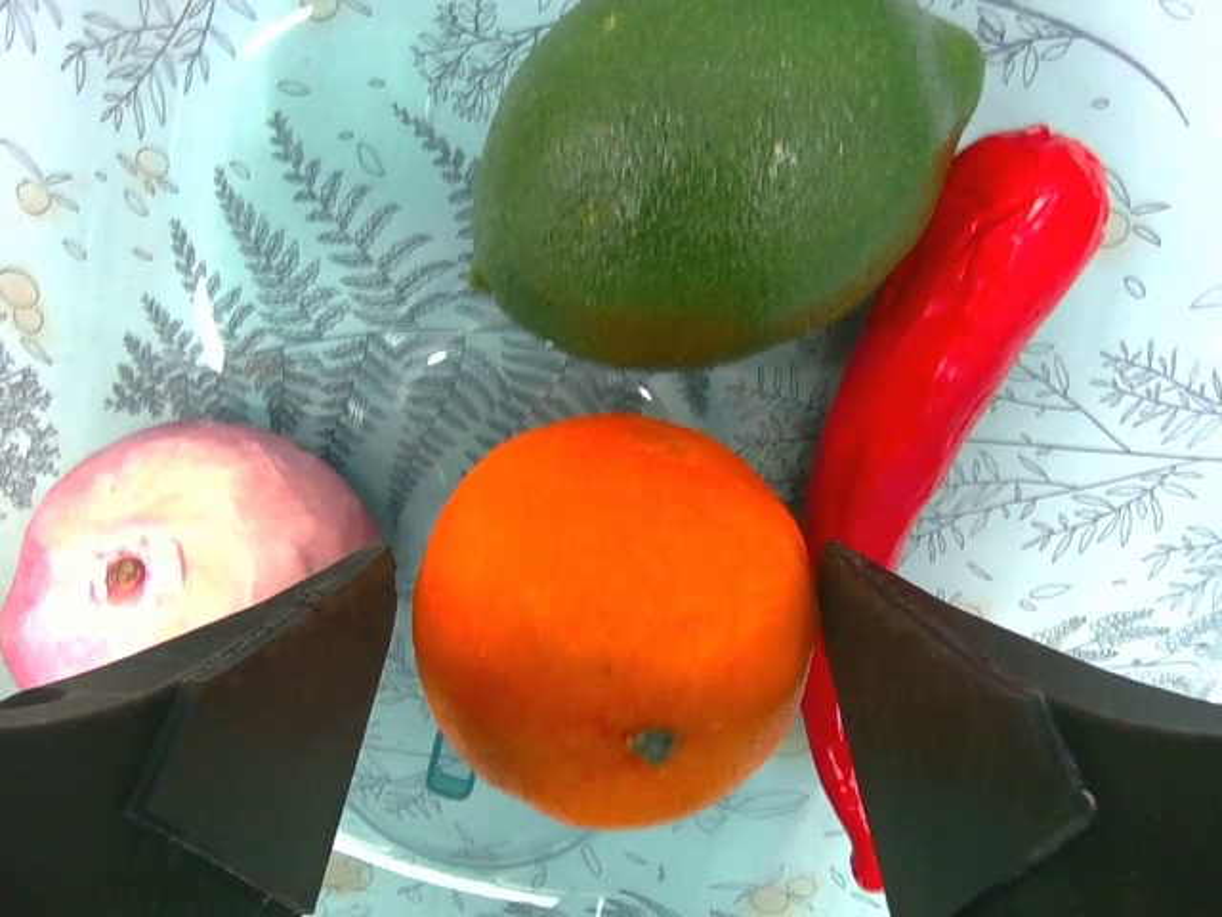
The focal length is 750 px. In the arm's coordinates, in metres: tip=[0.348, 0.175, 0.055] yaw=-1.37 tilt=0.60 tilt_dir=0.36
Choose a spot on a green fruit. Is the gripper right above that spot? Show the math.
Green fruit: at (707, 176)
Going straight down, the gripper lands at: (604, 563)
Offset right in the image: about 0.018 m
Offset up in the image: about 0.070 m
Image right, in the arm's axes = (cos(yaw), sin(yaw)) = (cos(-1.37), sin(-1.37)) = (0.199, -0.980)
Image up, in the arm's axes = (-sin(yaw), cos(yaw)) = (0.980, 0.199)
Move = offset right * image right + offset up * image up = 0.018 * (0.199, -0.980) + 0.070 * (0.980, 0.199) = (0.072, -0.004) m
Goal = tip + move = (0.348, 0.175) + (0.072, -0.004) = (0.420, 0.171) m
Distance to move = sqrt(0.072^2 + (-0.004)^2) = 0.072 m
Lined up (within 0.02 m)? 0.072 >= 0.02, so no
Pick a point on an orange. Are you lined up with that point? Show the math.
Orange: at (613, 602)
Going straight down, the gripper lands at: (604, 563)
Offset right in the image: about 0.006 m
Offset up in the image: about 0.010 m (measured in the arm's xy plane; from this camera angle, the point appears below the landing spot)
Image right, in the arm's axes = (cos(yaw), sin(yaw)) = (cos(-1.37), sin(-1.37)) = (0.199, -0.980)
Image up, in the arm's axes = (-sin(yaw), cos(yaw)) = (0.980, 0.199)
Move = offset right * image right + offset up * image up = 0.006 * (0.199, -0.980) + 0.010 * (0.980, 0.199) = (0.011, -0.004) m
Goal = tip + move = (0.348, 0.175) + (0.011, -0.004) = (0.359, 0.171) m
Distance to move = sqrt(0.011^2 + (-0.004)^2) = 0.012 m
Lined up (within 0.02 m)? 0.012 < 0.02, so yes
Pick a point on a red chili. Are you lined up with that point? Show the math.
Red chili: at (1012, 237)
Going straight down, the gripper lands at: (604, 563)
Offset right in the image: about 0.070 m
Offset up in the image: about 0.061 m
Image right, in the arm's axes = (cos(yaw), sin(yaw)) = (cos(-1.37), sin(-1.37)) = (0.199, -0.980)
Image up, in the arm's axes = (-sin(yaw), cos(yaw)) = (0.980, 0.199)
Move = offset right * image right + offset up * image up = 0.070 * (0.199, -0.980) + 0.061 * (0.980, 0.199) = (0.074, -0.056) m
Goal = tip + move = (0.348, 0.175) + (0.074, -0.056) = (0.422, 0.119) m
Distance to move = sqrt(0.074^2 + (-0.056)^2) = 0.093 m
Lined up (within 0.02 m)? 0.093 >= 0.02, so no
